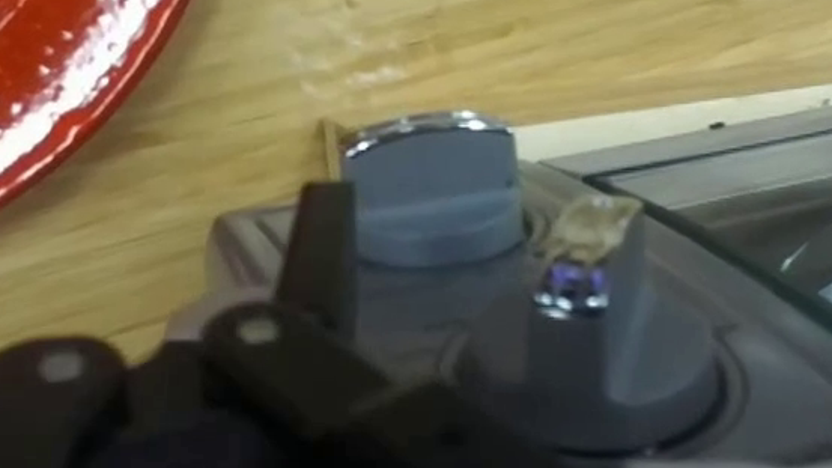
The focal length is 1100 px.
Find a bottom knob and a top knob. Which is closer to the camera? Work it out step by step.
Bottom knob: pixel (435, 193), depth ≈ 20.0 cm
Top knob: pixel (601, 343), depth ≈ 14.0 cm
Depths: 14.0 < 20.0
Closer: top knob
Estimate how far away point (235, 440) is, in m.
0.11
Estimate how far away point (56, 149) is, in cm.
26.7
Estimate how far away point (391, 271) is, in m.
0.19
